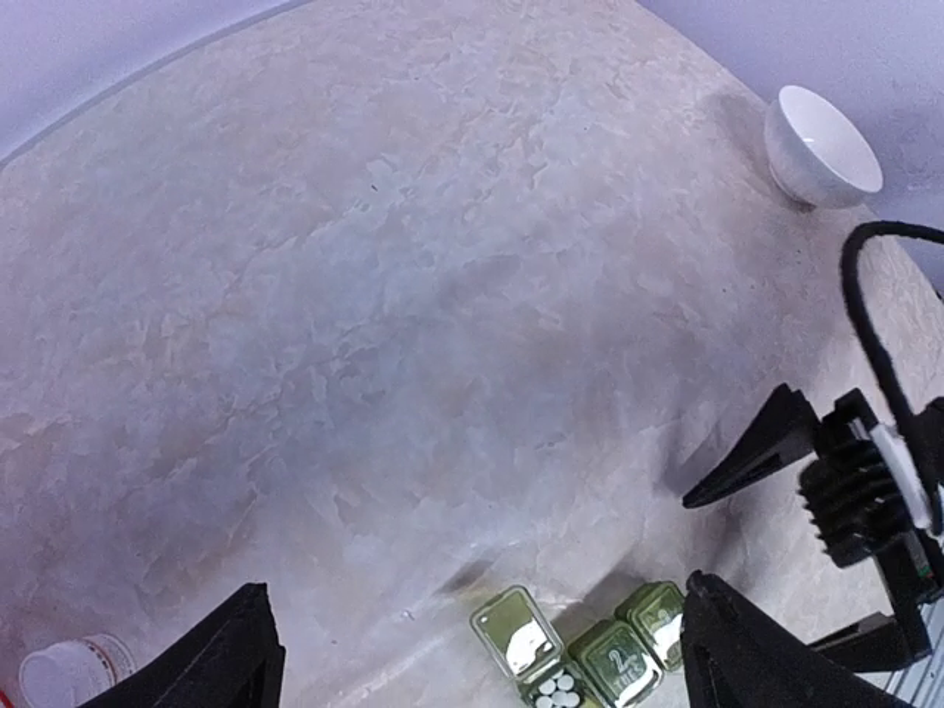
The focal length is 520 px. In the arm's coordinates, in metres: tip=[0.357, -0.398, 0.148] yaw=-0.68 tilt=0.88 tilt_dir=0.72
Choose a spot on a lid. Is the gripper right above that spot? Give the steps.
Lid: at (519, 637)
Where the gripper would land: (416, 588)
Gap right in the picture ~ 0.041 m
Gap up in the picture ~ -0.022 m
Picture right, in the arm's axes = (cos(yaw), sin(yaw)) = (cos(-0.68), sin(-0.68)) = (0.778, -0.629)
Picture up, in the arm's axes = (-sin(yaw), cos(yaw)) = (0.629, 0.778)
Move = gap right * picture right + gap up * picture up = 0.041 * (0.778, -0.629) + (-0.022) * (0.629, 0.778) = (0.018, -0.043) m
New position = tip + move = (0.357, -0.398) + (0.018, -0.043) = (0.375, -0.441) m
Distance to move = sqrt(0.018**2 + (-0.043)**2) = 0.047 m
Lined up (within 0.02 m)? 0.047 >= 0.02, so no
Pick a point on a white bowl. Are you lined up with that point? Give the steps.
White bowl: at (828, 170)
Where the gripper would land: (416, 588)
Gap right in the picture ~ 0.288 m
Gap up in the picture ~ 0.256 m
Picture right, in the arm's axes = (cos(yaw), sin(yaw)) = (cos(-0.68), sin(-0.68)) = (0.778, -0.629)
Picture up, in the arm's axes = (-sin(yaw), cos(yaw)) = (0.629, 0.778)
Move = gap right * picture right + gap up * picture up = 0.288 * (0.778, -0.629) + 0.256 * (0.629, 0.778) = (0.385, 0.018) m
New position = tip + move = (0.357, -0.398) + (0.385, 0.018) = (0.742, -0.380) m
Distance to move = sqrt(0.385**2 + 0.018**2) = 0.385 m
Lined up (within 0.02 m)? 0.385 >= 0.02, so no
